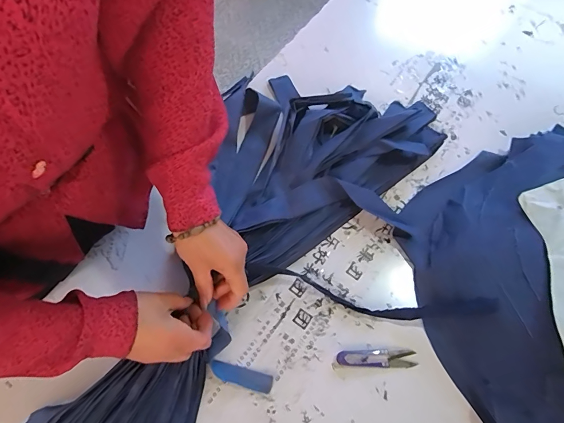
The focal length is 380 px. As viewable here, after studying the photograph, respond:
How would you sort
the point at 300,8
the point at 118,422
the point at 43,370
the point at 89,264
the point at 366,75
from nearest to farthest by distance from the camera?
the point at 43,370, the point at 118,422, the point at 89,264, the point at 366,75, the point at 300,8

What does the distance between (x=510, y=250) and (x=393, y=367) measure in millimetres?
220

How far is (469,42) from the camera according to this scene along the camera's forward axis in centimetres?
77.8

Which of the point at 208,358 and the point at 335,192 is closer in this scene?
the point at 208,358

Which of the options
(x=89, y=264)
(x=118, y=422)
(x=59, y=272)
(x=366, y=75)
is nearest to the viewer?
(x=118, y=422)

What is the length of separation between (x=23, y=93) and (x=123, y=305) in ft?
0.74

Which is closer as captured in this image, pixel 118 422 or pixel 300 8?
pixel 118 422

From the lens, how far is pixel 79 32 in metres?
0.22

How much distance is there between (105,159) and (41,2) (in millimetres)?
234

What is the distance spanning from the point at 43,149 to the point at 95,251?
320 millimetres

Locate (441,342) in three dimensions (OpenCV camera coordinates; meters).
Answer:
(0.213, 0.175, 0.505)

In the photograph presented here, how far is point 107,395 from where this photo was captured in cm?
43.0

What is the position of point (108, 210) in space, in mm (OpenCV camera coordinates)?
(-202, -1, 435)

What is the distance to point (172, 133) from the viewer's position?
0.36 m

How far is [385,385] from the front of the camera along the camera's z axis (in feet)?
1.60

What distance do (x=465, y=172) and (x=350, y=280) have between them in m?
0.27

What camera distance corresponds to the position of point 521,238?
0.51 m

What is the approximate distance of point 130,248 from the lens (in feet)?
1.80

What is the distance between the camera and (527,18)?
0.80m

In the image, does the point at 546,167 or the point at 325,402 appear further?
the point at 546,167

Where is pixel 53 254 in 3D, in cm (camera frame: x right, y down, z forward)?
(-24.9, 4.7, 40.6)

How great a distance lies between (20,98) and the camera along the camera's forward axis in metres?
0.21

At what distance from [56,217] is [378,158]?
454 mm
